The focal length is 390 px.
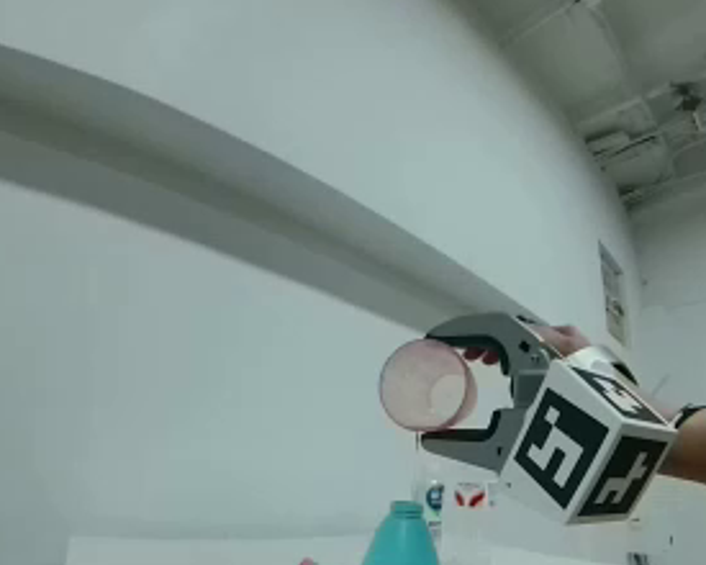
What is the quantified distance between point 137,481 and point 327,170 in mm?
706

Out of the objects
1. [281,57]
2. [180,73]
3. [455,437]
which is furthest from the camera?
[281,57]

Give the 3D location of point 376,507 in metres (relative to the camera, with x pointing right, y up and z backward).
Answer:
(0.048, -0.528, -0.815)

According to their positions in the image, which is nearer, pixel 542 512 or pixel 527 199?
pixel 542 512

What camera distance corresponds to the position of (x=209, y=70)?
75.1cm

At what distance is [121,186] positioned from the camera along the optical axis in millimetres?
730

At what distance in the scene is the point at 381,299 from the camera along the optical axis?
102.2 cm

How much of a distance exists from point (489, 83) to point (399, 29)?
1.616 ft

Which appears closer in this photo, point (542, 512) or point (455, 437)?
point (542, 512)

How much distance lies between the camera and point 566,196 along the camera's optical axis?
1704 mm

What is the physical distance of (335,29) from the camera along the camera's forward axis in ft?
3.355

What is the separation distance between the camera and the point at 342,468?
0.803 m

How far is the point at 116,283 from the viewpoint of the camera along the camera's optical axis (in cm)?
66.9

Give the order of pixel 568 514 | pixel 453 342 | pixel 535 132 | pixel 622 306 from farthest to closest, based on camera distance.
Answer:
1. pixel 622 306
2. pixel 535 132
3. pixel 453 342
4. pixel 568 514

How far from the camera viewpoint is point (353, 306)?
0.961 m

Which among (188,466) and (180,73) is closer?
(188,466)

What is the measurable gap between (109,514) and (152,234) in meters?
0.513

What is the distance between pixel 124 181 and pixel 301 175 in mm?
348

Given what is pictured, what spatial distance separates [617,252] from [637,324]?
47.0 centimetres

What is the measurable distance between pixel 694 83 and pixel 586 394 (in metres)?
2.422

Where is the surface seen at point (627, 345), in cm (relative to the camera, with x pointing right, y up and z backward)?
(152.2, -28.2, -184.7)

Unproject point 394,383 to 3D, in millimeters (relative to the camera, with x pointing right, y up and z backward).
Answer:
(34, -84, -317)

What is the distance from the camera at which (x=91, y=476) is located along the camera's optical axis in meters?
0.533
